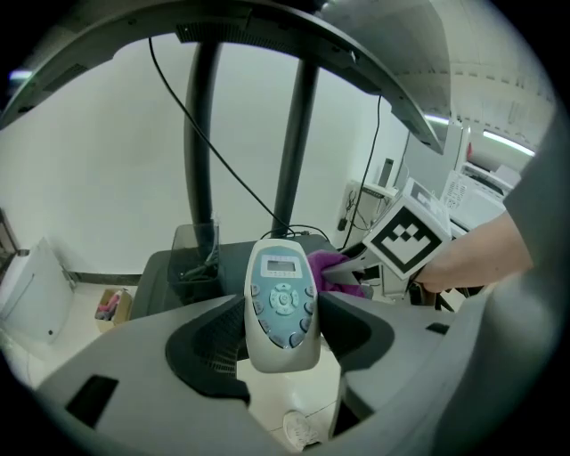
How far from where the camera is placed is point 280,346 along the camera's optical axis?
7.9cm

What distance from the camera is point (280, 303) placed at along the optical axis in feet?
0.317

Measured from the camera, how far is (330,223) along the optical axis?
1.010 metres

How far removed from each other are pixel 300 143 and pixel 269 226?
0.600m

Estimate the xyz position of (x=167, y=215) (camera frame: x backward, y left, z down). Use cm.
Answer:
(-55.7, 58.9, -4.8)

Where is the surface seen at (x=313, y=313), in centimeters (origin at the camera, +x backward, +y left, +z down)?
(-9.6, -2.3, 7.2)

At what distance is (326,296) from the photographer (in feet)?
0.318

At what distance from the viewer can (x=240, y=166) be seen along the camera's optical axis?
23.39 inches

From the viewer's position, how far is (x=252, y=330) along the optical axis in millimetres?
87

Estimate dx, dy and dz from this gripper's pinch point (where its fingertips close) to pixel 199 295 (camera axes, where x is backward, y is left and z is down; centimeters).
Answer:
(-4.6, 12.5, 4.3)

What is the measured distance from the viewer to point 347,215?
3.227ft

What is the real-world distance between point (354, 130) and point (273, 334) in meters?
1.007

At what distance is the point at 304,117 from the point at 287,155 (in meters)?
0.092

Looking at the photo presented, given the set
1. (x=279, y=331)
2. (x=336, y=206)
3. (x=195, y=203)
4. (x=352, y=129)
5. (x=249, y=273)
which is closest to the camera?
(x=279, y=331)

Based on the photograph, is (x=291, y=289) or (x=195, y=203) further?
(x=195, y=203)

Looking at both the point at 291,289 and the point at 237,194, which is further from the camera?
the point at 237,194

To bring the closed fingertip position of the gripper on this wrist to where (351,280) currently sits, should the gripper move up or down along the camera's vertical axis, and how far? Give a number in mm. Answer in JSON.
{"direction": "down", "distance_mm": 27}

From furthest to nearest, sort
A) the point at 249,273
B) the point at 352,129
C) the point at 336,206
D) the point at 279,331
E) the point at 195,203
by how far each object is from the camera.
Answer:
the point at 336,206
the point at 352,129
the point at 195,203
the point at 249,273
the point at 279,331

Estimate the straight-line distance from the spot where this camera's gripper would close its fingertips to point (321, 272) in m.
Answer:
0.133

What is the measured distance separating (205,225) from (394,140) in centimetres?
144.4

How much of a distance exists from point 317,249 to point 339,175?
2.161ft

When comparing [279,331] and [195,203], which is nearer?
[279,331]

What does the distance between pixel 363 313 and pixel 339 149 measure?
2.881 feet

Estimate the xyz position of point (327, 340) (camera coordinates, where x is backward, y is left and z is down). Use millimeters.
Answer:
(-89, -36, 96)

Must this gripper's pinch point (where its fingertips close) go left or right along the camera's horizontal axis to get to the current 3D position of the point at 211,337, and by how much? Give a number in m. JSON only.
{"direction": "left", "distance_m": 0.049}

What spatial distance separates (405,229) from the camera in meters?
0.099

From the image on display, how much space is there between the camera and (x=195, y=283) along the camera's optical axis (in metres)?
0.145
